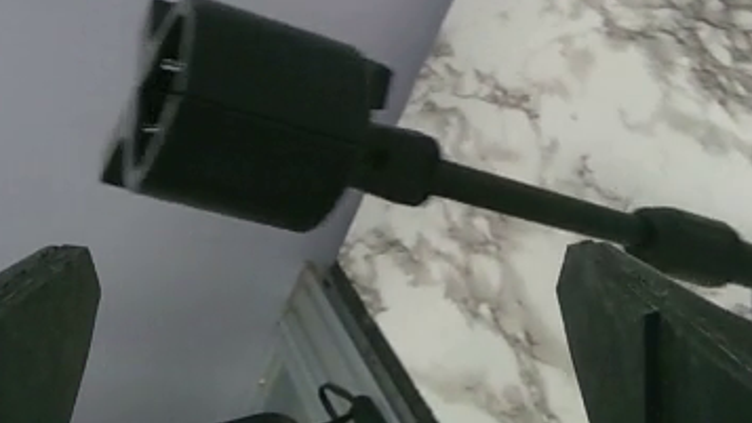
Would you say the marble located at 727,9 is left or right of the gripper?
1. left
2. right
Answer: 2
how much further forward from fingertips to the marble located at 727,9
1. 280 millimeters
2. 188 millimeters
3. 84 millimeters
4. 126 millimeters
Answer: 1
